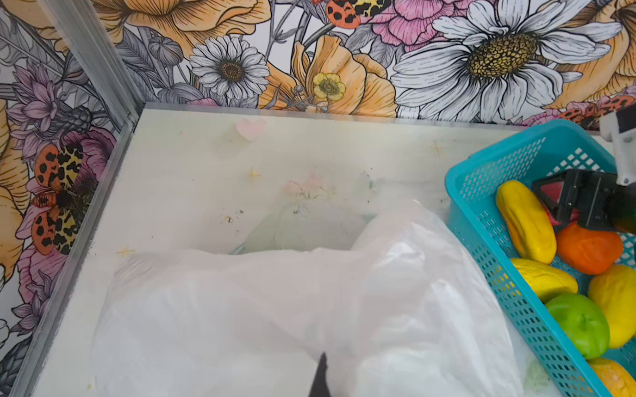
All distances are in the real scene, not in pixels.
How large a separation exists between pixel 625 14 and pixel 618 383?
47.1cm

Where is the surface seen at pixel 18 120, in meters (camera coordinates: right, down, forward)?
(-0.355, -0.087, 0.395)

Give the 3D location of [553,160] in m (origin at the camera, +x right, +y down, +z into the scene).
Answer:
(0.375, -0.057, 0.468)

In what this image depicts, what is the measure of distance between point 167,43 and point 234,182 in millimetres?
229

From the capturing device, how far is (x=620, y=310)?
1.227 feet

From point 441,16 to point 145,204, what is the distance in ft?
1.667

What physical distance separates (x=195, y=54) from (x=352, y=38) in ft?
0.833

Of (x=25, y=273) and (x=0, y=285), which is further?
(x=25, y=273)

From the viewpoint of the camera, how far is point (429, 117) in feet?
1.981

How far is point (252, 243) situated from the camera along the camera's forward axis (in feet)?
1.503

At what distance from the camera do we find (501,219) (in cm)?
48.6

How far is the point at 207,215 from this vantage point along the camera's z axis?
477 millimetres

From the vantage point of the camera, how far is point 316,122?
0.574m

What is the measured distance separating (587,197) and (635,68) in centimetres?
32.2

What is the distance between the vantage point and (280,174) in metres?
0.516

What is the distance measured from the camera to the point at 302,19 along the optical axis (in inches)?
18.12

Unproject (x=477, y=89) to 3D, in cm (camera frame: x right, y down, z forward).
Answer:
(29.2, -18.6, 54.5)

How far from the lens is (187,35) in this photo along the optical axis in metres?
0.491

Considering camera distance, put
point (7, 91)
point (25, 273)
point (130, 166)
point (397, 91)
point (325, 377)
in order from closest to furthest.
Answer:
point (325, 377) < point (7, 91) < point (25, 273) < point (130, 166) < point (397, 91)

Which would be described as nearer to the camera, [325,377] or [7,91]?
[325,377]

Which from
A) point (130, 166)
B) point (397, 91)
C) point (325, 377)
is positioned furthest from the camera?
point (397, 91)

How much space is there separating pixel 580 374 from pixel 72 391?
1.796 feet
